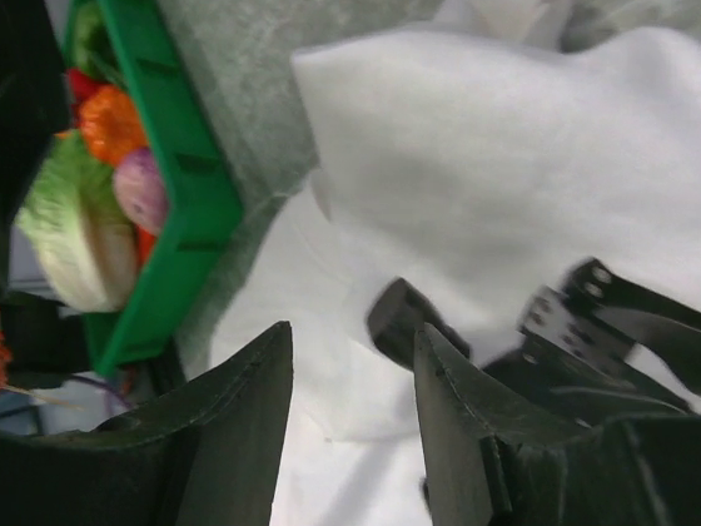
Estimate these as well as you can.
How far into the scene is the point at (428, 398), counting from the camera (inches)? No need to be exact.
Approximately 4 inches.

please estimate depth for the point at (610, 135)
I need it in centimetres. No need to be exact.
10 centimetres, roughly.

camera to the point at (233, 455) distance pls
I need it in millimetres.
It's about 86 millimetres away.

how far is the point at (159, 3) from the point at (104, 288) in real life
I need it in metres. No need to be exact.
I'd say 0.30 metres.

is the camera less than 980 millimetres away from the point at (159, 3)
Yes.

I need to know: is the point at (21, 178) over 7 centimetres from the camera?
Yes.

